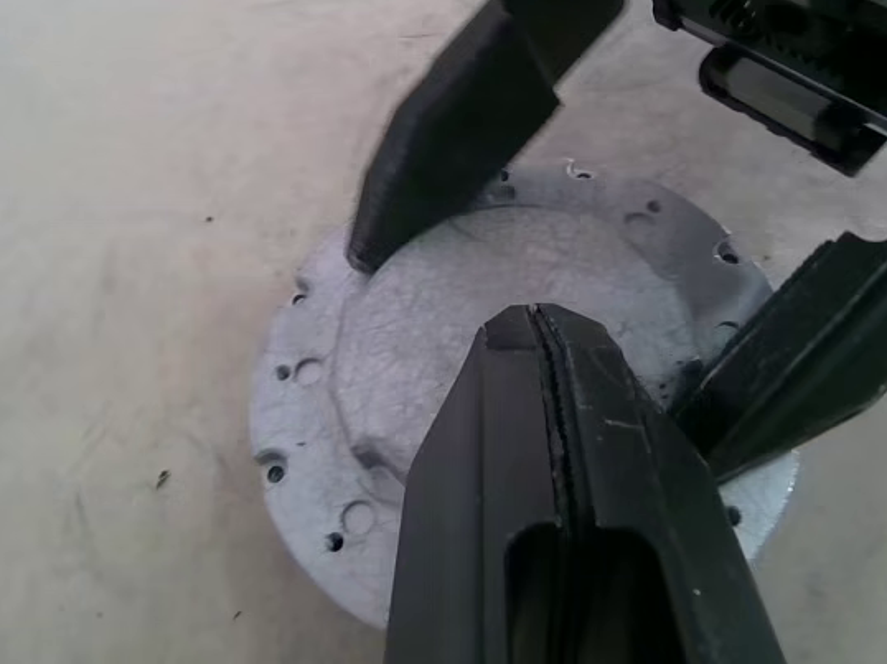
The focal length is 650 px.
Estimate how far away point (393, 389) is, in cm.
11.5
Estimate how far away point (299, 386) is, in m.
0.126
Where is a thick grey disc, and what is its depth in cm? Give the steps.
Position in the image: (366, 351)
Edges: (268, 501), (664, 188)
Span in pixels = √((664 − 268)² + (501 − 188)²) = 505 px
Physical span ≈ 9.8 cm
Depth = focal length × physical span / span in pixels = 650 × 9.8 / 505 = 12.6 cm
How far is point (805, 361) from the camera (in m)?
0.081
